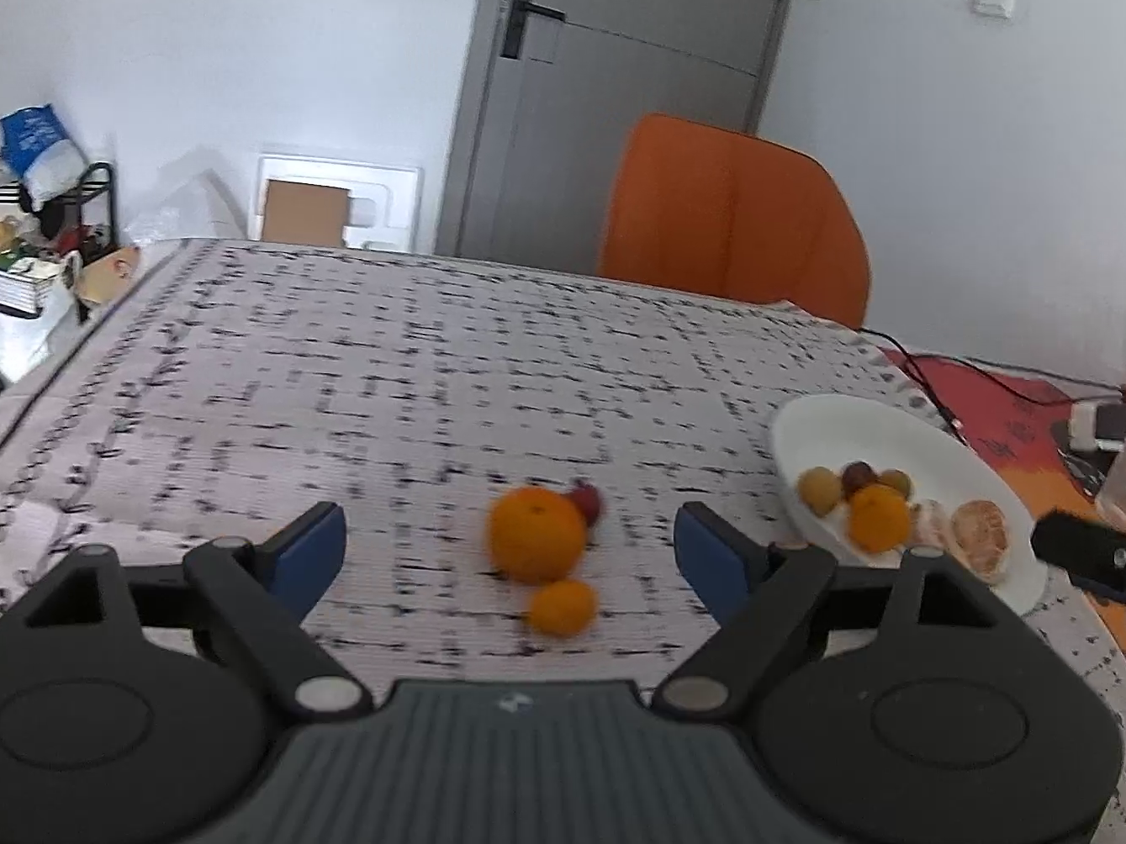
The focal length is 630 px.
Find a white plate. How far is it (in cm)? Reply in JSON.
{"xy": [824, 429], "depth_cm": 36.5}
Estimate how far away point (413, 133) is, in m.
1.616
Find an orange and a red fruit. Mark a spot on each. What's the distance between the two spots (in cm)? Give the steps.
Orange: at (535, 528), depth ≈ 24.5 cm
Red fruit: at (582, 493), depth ≈ 28.0 cm
Difference in the image plane ≈ 2.4 cm
Depth difference = 28.0 - 24.5 = 3.5 cm
Distance = √(difference in the image plane² + depth difference²) = √(2.4² + 3.5²) = 4.2 cm
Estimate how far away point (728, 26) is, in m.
1.540
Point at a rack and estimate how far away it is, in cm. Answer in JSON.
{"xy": [96, 182], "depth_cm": 147.8}
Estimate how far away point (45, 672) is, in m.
0.051
